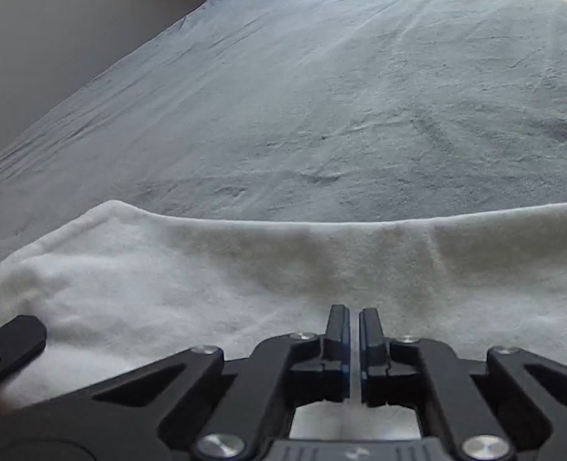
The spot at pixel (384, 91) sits 15 in from the camera.
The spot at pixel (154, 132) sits 22 in from the camera.
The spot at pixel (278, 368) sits 3 in from the camera.
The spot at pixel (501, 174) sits 9 in from the camera.
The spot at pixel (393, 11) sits 23 in from the camera.
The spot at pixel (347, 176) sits 12 in from the camera.
